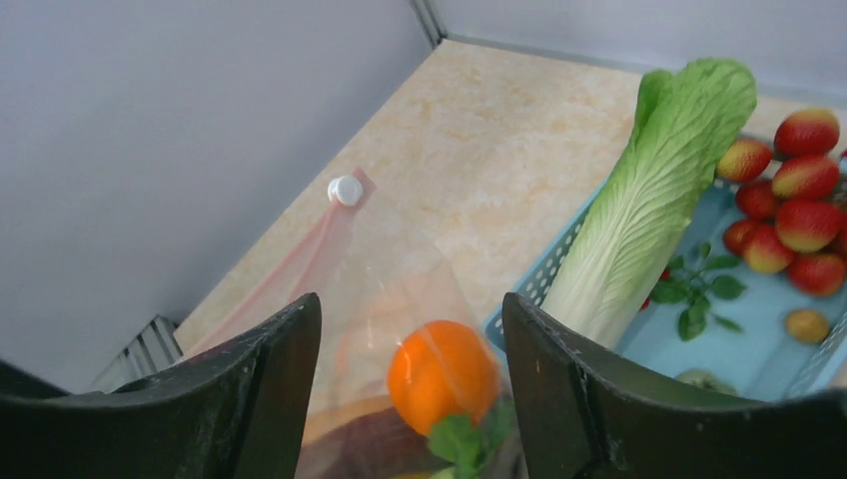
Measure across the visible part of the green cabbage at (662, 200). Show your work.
Physical span: about 7.3 cm
Edges: (612, 172), (692, 216)
Span in the image = sqrt((692 - 612)^2 + (216 - 172)^2) = 91 px
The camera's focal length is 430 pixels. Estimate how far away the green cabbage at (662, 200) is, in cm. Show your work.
Distance = focal length * physical span / span in the image = 430 * 7.3 / 91 = 34.5 cm
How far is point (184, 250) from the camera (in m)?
0.714
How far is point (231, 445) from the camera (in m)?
0.076
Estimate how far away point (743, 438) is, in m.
0.044
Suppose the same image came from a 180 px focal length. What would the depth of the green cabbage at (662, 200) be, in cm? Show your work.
Distance = focal length * physical span / span in the image = 180 * 7.3 / 91 = 14.4 cm
